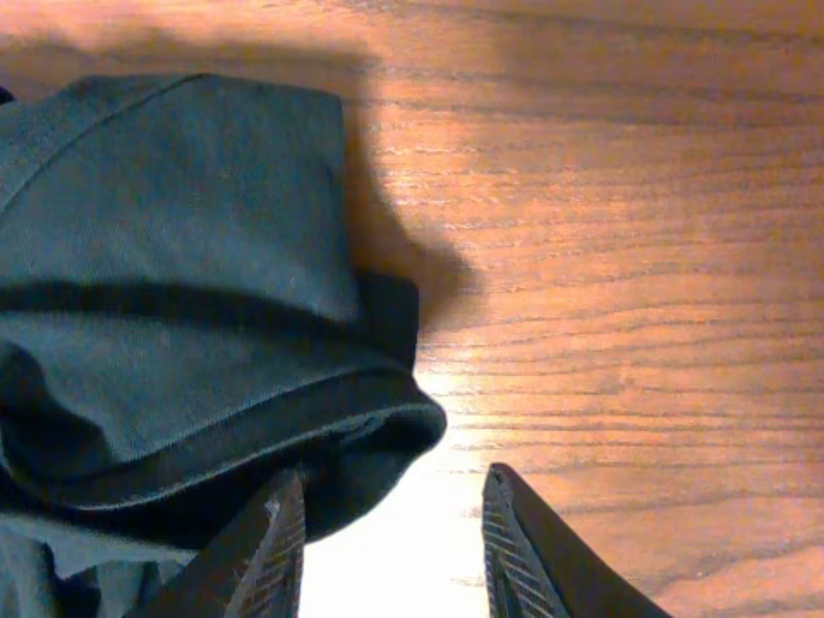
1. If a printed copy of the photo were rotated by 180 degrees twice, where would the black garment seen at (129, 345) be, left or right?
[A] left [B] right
[A] left
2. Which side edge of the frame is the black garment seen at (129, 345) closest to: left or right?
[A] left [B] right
[A] left
